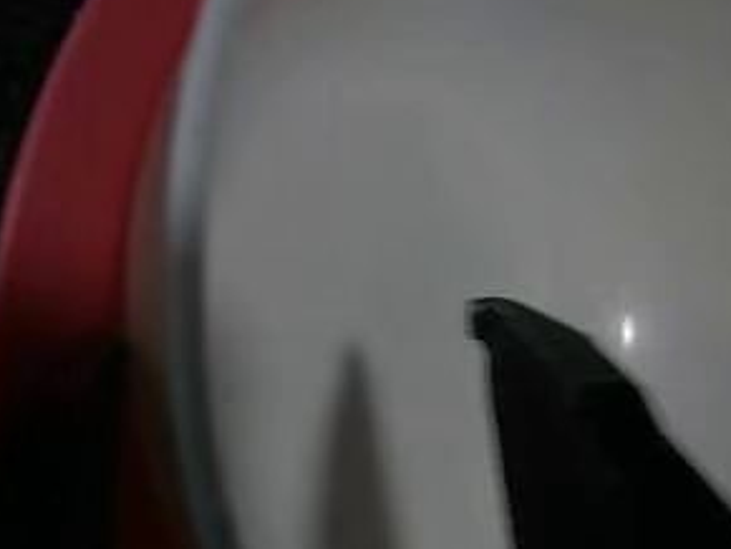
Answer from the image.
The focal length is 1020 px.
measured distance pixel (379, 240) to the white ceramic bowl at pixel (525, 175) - 3.7 centimetres
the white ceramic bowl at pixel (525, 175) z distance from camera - 18.6 centimetres
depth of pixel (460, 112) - 17.5 centimetres
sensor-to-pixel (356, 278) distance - 15.9 centimetres
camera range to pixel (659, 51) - 18.4 centimetres
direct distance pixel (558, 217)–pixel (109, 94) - 9.6 centimetres
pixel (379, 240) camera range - 16.3 centimetres
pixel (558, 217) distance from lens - 19.0 centimetres
